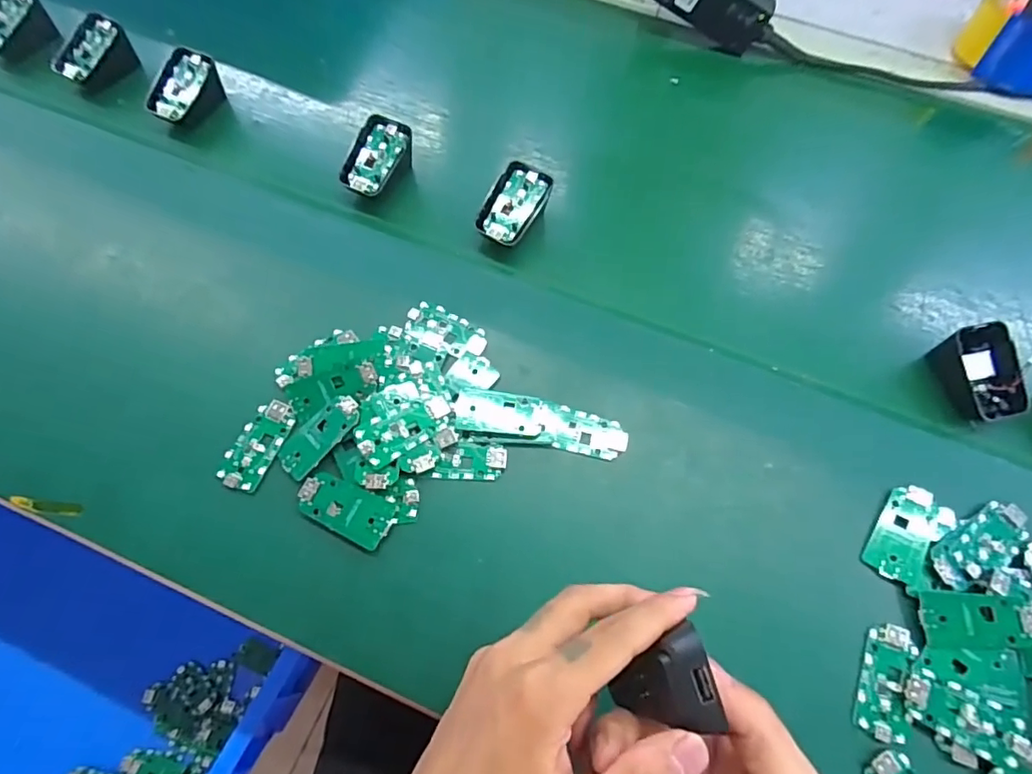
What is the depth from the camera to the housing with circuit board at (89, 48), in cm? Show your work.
Edge pixels: (118, 23), (74, 83)
Actual size across the view ~ 7.2 cm
Size in pixels = sqrt((118 - 74)**2 + (83 - 23)**2) = 74 px
Focal length ~ 550 px
Distance from the camera = focal length * actual size / size in pixels = 550 * 7.2 / 74 = 53.5 cm
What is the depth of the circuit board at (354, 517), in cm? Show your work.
Edge pixels: (302, 484), (389, 533)
Actual size across the view ~ 6.6 cm
Size in pixels = sqrt((389 - 302)**2 + (533 - 484)**2) = 100 px
Distance from the camera = focal length * actual size / size in pixels = 550 * 6.6 / 100 = 36.3 cm
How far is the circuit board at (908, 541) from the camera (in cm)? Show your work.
Edge pixels: (932, 493), (890, 581)
Actual size across the view ~ 6.4 cm
Size in pixels = sqrt((932 - 890)**2 + (581 - 493)**2) = 98 px
Distance from the camera = focal length * actual size / size in pixels = 550 * 6.4 / 98 = 35.9 cm
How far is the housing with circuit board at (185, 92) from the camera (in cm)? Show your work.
Edge pixels: (207, 55), (172, 124)
Actual size across the view ~ 7.2 cm
Size in pixels = sqrt((207 - 172)**2 + (124 - 55)**2) = 77 px
Distance from the camera = focal length * actual size / size in pixels = 550 * 7.2 / 77 = 51.4 cm
